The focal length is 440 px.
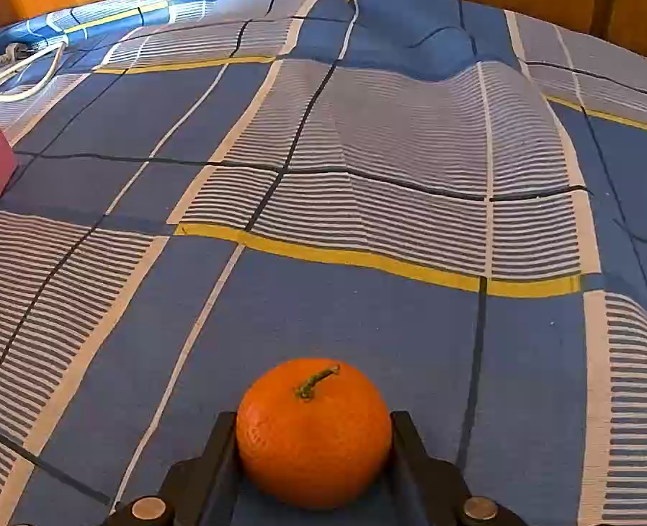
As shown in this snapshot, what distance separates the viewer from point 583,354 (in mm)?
126

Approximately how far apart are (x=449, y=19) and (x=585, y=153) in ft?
0.532

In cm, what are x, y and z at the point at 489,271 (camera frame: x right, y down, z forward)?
(6.2, 0.2, 15.8)

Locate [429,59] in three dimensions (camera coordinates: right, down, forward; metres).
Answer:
(0.069, -0.135, 0.264)

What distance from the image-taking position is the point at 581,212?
0.154 metres

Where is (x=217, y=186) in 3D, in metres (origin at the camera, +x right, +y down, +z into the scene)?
(-0.049, -0.036, 0.201)

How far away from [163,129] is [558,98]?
0.796ft

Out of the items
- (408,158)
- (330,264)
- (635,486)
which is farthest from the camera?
(408,158)

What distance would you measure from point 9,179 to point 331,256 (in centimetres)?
21.9

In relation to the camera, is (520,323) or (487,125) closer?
(520,323)

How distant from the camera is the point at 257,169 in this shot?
0.208 metres

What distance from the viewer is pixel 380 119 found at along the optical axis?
0.743ft

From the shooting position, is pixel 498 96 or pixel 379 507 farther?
pixel 498 96

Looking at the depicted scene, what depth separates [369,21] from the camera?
29.4cm

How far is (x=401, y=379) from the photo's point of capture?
0.434ft

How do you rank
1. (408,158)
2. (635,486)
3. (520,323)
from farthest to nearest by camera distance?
(408,158) > (520,323) > (635,486)

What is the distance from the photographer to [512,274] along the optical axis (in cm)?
15.4

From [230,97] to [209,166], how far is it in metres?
0.070

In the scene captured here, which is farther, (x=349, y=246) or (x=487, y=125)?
(x=487, y=125)

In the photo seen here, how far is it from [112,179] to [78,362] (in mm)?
111

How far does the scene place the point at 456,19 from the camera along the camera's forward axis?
29.5 centimetres

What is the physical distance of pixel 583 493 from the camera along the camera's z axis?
0.099 meters

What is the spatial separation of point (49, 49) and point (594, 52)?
54.3 centimetres
